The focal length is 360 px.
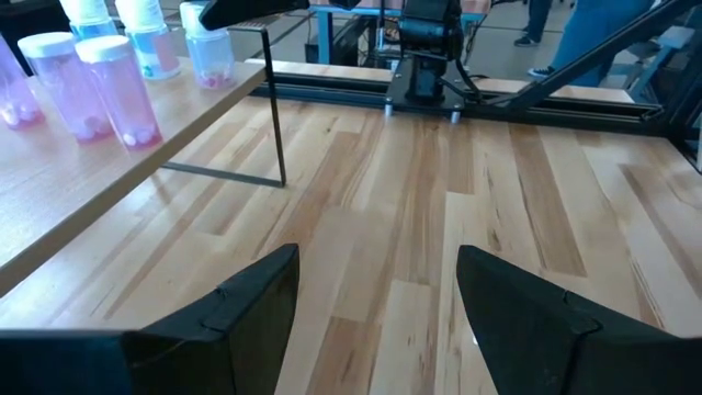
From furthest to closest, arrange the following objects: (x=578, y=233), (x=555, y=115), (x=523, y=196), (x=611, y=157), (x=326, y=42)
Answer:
(x=326, y=42)
(x=555, y=115)
(x=611, y=157)
(x=523, y=196)
(x=578, y=233)

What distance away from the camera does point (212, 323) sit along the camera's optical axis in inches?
2.38

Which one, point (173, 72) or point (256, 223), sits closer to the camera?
point (173, 72)

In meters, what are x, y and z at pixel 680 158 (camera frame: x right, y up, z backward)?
(0.441, 0.056, -0.473)

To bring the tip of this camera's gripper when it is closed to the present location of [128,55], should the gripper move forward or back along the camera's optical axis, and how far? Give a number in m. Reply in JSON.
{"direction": "forward", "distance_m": 0.085}

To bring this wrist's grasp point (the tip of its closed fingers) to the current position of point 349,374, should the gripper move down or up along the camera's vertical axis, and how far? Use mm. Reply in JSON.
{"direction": "down", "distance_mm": 106}

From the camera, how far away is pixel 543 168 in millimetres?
457

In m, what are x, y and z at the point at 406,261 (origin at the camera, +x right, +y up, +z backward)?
(0.050, -0.058, -0.338)

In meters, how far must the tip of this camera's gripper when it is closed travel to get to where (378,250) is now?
0.241

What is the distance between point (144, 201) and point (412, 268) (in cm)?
31.4

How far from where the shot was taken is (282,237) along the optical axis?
14.26 inches

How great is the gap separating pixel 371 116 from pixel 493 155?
0.198m

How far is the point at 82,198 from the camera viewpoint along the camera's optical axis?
0.184m

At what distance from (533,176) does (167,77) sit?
0.419m

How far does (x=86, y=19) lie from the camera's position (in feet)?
1.015

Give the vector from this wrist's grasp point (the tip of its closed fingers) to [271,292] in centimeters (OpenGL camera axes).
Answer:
(-2.8, -0.1, 3.3)

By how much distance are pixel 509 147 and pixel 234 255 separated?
388mm

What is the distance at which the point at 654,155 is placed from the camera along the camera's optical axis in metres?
0.478

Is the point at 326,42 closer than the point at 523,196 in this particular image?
No

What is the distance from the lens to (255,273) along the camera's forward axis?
82 mm

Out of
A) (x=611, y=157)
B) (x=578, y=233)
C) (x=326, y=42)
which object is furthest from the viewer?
(x=326, y=42)

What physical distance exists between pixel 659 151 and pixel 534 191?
8.85 inches

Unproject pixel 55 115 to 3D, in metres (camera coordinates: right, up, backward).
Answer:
(-0.219, 0.062, -0.258)

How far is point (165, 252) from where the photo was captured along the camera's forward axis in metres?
0.346

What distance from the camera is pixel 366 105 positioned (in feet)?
1.954

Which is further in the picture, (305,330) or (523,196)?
(523,196)

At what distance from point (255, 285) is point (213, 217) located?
33.8 cm
